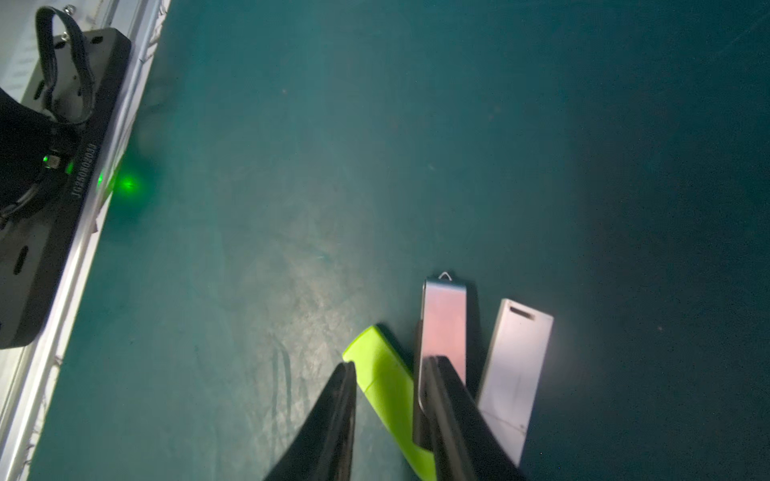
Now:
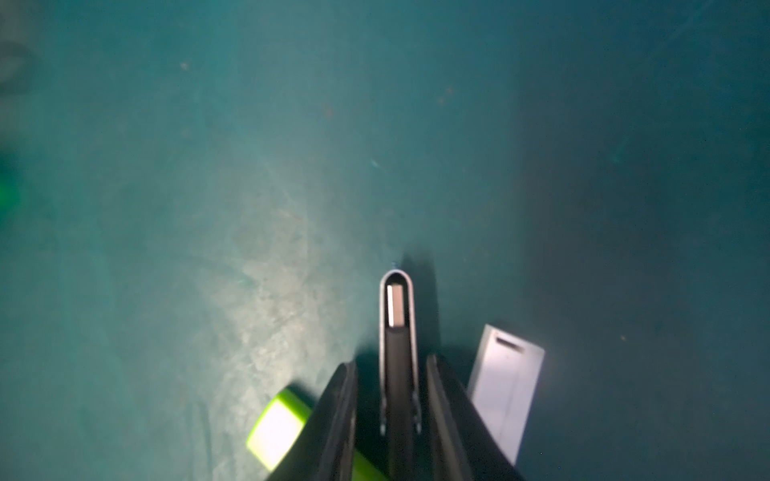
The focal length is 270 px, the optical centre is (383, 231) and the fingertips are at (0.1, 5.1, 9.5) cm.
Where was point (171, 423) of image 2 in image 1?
[260, 366]
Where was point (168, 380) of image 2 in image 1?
[260, 331]
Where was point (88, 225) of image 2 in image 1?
[208, 207]
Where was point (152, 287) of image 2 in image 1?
[252, 258]
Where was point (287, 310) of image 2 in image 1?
[355, 282]
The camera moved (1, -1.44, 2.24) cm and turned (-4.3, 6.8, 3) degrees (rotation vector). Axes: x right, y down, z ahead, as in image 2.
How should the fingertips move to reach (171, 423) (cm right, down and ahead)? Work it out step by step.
In image 1: (260, 366)
Lens distortion: small
With the camera's turn undone = (260, 366) rotated by (4.3, -6.8, -3) degrees = (231, 356)
Parallax in y = 356 − 423 = -67 px
Pixels from centre = 356 − 231 = 125 px
Depth = (focal length × move down − pixels from centre × move ahead) ÷ parallax = (270 × (-1.44) − 125 × 2.24) ÷ (-67) = (-388.8 − 280) ÷ (-67) = -668.8 ÷ (-67) = 10.0 cm
Right of the camera ≈ -7.9 cm
Down from the camera ≈ 6.7 cm
From the fingertips = (right, down, depth) − fingertips = (-7.9, 6.7, 10.0) − (0.1, 5.1, 9.5) = (-8.0, 1.6, 0.5) cm
Between the fingers? no
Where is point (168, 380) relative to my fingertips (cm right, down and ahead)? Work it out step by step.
In image 1: (260, 331)
Lens distortion: small
With the camera's turn undone = (260, 331) rotated by (4.3, -6.8, -3) degrees = (228, 321)
Parallax in x = 228 − 168 = 60 px
Pixels from centre = 228 − 383 = -155 px
Depth = (focal length × move right − pixels from centre × move ahead) ÷ parallax = (270 × 1 − (-155) × 2.24) ÷ 60 = (270 − (-347.2)) ÷ 60 = 617.2 ÷ 60 = 10.3 cm
Right of the camera ≈ -8.2 cm
Down from the camera ≈ 5.3 cm
From the fingertips = (right, down, depth) − fingertips = (-8.2, 5.3, 10.3) − (0.1, 5.1, 9.5) = (-8.3, 0.2, 0.8) cm
Between the fingers? no
